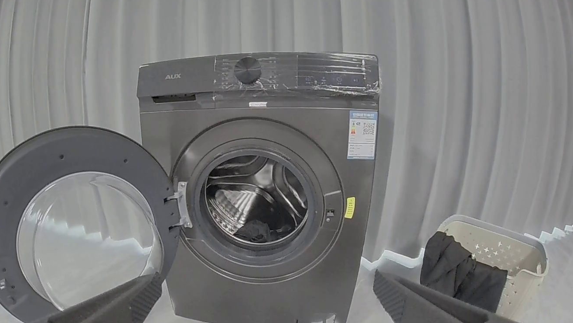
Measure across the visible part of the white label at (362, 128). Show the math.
True span ≈ 11.0 cm
Endpoints: (361, 159), (364, 111)
Span in the image = sqrt((364 - 361)^2 + (159 - 111)^2) = 48 px
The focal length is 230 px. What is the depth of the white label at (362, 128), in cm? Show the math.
Depth = focal length * true span / span in the image = 230 * 11.0 / 48 = 52.7 cm
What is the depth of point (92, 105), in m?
0.974
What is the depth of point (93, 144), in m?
0.370
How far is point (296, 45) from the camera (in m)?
0.865
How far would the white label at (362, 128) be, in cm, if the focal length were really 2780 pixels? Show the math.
Depth = focal length * true span / span in the image = 2780 * 11.0 / 48 = 637.1 cm
